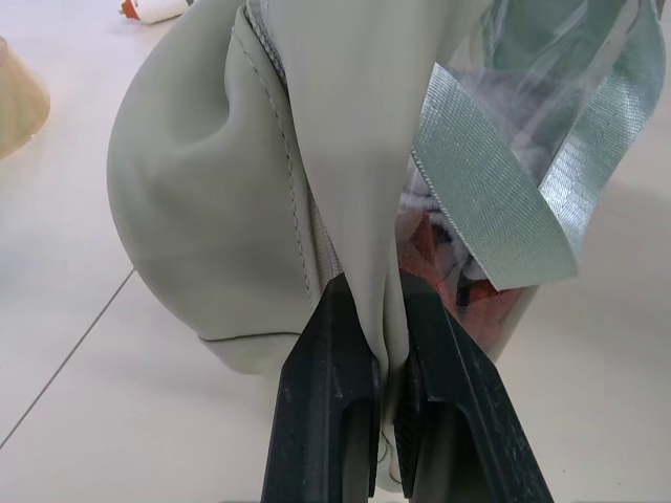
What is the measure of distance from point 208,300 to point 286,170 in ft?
0.17

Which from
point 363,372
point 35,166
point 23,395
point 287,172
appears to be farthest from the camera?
point 35,166

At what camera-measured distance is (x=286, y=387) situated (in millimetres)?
60

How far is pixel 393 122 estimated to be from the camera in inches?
2.47

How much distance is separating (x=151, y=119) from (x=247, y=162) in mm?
31

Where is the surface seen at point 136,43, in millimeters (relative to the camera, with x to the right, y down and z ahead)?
(-176, -182, 356)

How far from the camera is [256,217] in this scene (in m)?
0.10

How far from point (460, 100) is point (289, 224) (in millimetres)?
47

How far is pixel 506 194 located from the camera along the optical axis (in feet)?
0.28

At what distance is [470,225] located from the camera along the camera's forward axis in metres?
0.08

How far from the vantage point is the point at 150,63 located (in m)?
0.10

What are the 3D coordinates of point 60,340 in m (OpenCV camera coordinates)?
(-0.146, 0.046, 0.214)

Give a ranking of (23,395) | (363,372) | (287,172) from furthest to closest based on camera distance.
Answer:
(23,395) → (287,172) → (363,372)

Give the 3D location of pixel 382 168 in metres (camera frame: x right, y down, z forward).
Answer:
(0.007, -0.013, 0.064)

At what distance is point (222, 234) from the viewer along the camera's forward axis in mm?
104

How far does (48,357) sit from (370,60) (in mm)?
228

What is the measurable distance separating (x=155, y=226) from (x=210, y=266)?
17 mm

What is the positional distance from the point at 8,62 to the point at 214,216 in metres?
0.30

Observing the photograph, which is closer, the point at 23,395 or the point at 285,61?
the point at 285,61

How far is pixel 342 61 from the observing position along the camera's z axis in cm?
6.5

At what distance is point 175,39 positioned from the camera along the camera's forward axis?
0.10 m

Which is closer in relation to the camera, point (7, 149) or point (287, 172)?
point (287, 172)
